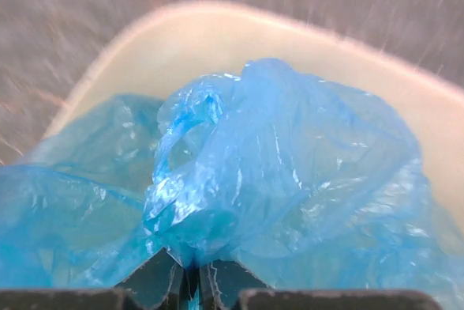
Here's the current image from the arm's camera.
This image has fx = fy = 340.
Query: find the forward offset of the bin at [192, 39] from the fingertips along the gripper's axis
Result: 7.1 cm
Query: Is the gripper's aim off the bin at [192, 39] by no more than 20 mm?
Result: no
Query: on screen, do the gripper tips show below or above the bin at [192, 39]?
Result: below
